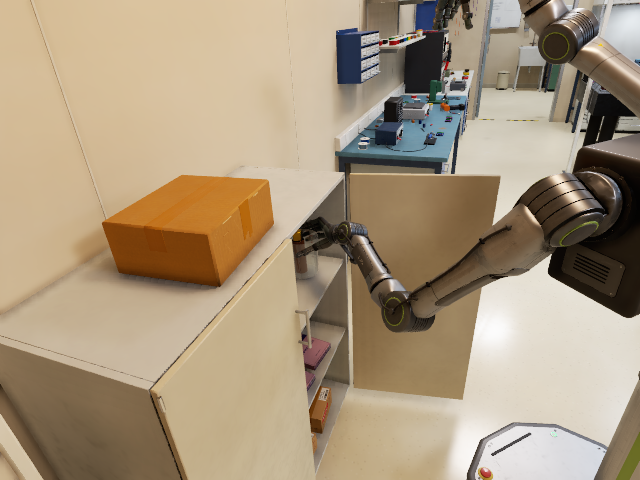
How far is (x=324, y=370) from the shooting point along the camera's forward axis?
1.543 metres

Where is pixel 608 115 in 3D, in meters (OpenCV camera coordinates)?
(2.705, -1.167, 3.762)

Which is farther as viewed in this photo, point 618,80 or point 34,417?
point 618,80

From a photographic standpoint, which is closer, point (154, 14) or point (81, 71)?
point (81, 71)

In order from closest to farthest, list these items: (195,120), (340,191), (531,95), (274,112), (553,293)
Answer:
(195,120) < (340,191) < (274,112) < (553,293) < (531,95)

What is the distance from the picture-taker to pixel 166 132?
1.162 m

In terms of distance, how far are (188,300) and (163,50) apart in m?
0.737

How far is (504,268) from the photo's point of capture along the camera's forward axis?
30.13 inches

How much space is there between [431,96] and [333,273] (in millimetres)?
2883

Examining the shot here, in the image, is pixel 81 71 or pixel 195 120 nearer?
pixel 81 71

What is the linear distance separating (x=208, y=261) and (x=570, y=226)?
661mm

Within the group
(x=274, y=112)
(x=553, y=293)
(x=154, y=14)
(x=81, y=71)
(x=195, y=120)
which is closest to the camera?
(x=81, y=71)

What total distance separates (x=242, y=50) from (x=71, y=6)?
27.28 inches

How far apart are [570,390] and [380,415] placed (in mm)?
920

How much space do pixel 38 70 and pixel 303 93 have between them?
1.367 meters

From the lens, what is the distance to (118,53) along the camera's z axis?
97.8cm

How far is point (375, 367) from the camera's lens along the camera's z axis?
1823mm

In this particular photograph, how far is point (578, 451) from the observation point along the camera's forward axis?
54.37 inches

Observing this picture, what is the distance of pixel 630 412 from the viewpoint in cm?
86.2

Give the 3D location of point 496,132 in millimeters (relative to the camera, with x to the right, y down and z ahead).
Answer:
(2628, -1600, 5973)

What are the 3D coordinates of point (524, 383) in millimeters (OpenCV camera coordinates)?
(998, 701, 1959)

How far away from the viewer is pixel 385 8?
3.355 m

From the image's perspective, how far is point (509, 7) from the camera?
28.085ft
